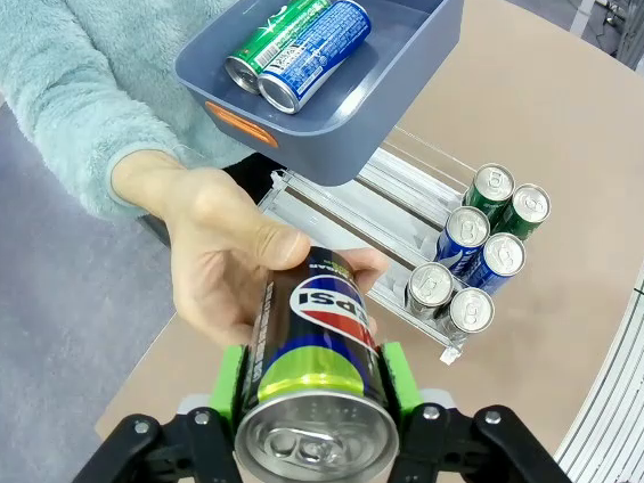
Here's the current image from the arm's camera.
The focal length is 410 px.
The black can at (317, 313) is at a depth of 137 millimeters.
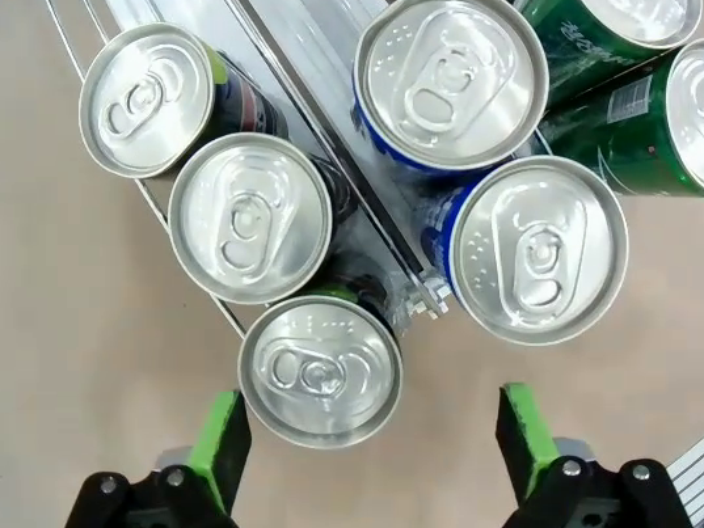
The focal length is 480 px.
The spot at pixel (106, 56) is at a depth of 133 millimeters.
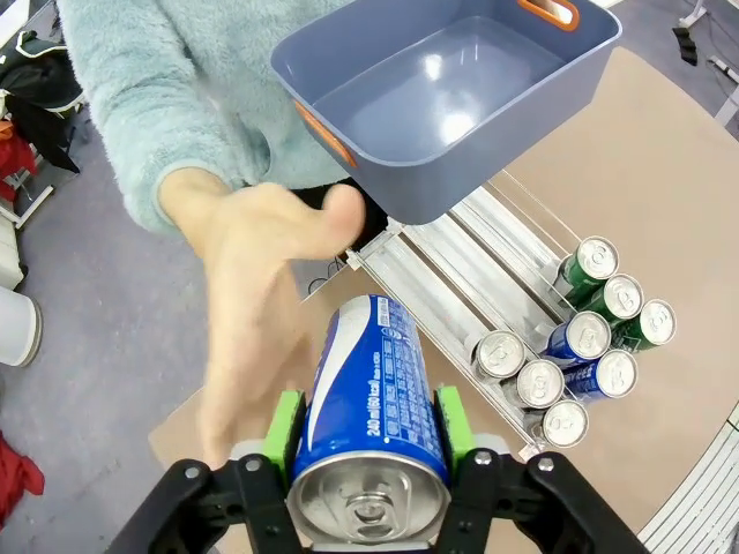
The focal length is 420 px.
The dispenser lanes at (438, 278) is at a depth of 581 millimeters.
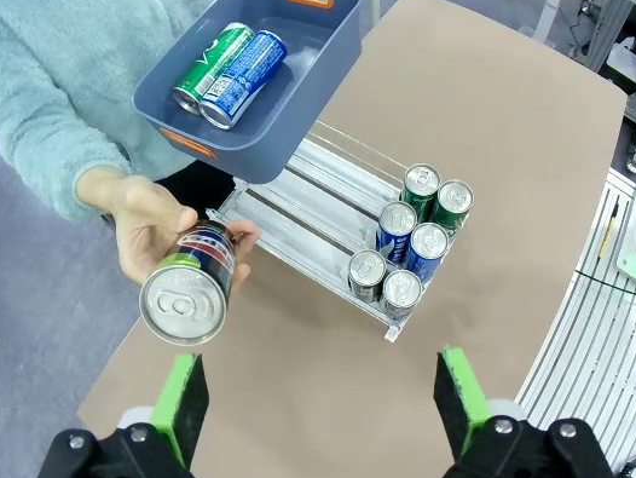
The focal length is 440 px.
The green can at (209, 65) is at a depth of 505 millimeters.
